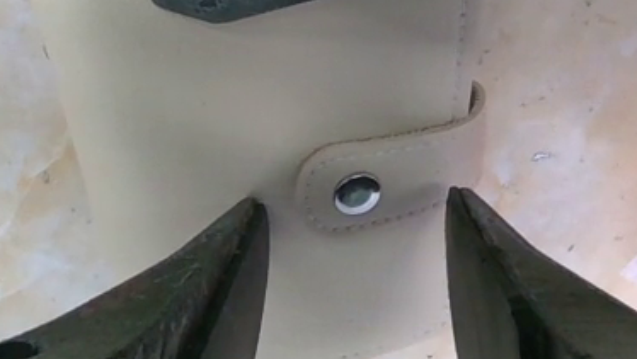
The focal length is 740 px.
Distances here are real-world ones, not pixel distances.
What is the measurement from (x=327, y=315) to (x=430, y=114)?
0.054 m

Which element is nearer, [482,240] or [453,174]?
[482,240]

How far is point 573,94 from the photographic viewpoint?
183 millimetres

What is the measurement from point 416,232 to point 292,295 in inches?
1.20

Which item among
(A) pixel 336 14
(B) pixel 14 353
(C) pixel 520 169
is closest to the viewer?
(B) pixel 14 353

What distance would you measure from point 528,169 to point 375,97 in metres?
0.069

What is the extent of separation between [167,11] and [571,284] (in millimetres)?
73

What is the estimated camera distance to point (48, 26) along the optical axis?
12.7 centimetres

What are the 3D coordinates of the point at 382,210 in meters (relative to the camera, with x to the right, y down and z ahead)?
(0.014, 0.006, 0.156)

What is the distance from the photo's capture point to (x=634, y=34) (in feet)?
0.581

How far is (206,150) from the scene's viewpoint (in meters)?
0.143

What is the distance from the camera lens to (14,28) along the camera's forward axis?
0.132 meters

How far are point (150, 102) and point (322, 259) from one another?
0.167ft

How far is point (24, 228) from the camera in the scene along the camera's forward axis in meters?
0.157

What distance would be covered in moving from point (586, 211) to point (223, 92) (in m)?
0.123

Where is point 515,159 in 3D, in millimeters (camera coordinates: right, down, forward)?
(51, -5, 189)

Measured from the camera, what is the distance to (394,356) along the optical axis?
0.219 metres

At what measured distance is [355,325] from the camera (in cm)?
17.7

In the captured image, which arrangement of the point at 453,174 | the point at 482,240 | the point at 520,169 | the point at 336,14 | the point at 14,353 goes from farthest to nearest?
1. the point at 520,169
2. the point at 453,174
3. the point at 336,14
4. the point at 482,240
5. the point at 14,353

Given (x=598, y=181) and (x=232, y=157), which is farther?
(x=598, y=181)

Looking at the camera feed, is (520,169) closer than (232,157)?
No

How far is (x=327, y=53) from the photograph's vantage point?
0.135m

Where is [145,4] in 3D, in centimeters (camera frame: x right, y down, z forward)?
(-2.9, -3.0, 12.4)
